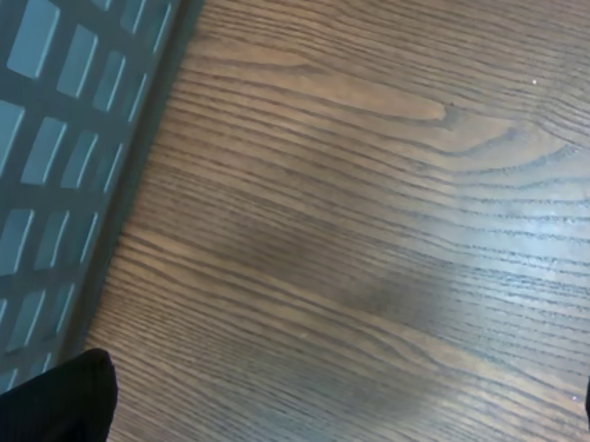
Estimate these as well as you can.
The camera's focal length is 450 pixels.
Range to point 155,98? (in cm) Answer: 25.7 centimetres.
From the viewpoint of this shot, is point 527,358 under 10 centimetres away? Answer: No.
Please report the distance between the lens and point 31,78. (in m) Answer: 0.157 metres.
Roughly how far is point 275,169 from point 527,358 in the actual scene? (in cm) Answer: 17.1 centimetres.
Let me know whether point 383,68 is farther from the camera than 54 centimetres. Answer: No.
